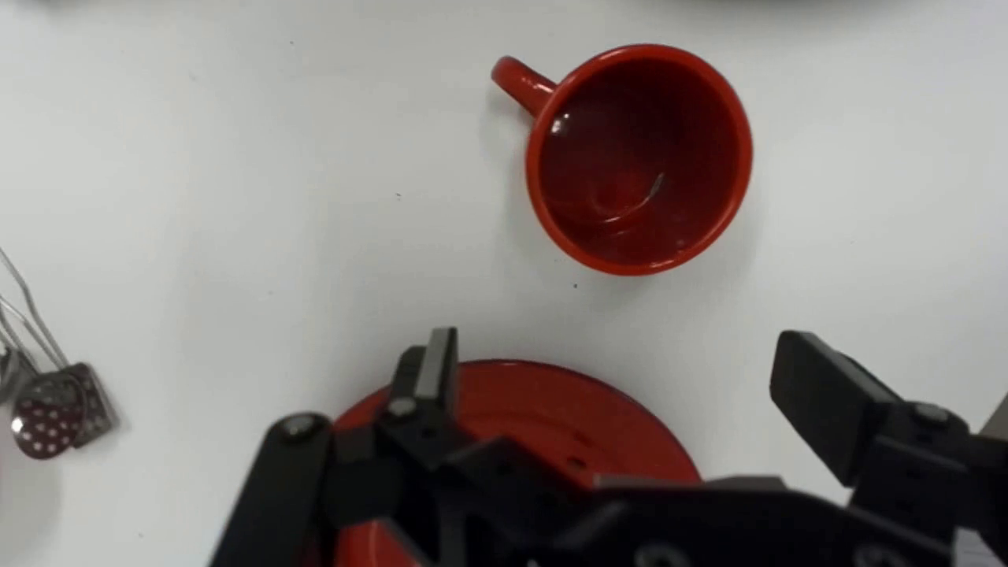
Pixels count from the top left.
Prompt: Could a parallel gripper set to 36 mm close around the cup seen at <640, 166>?
Response: no

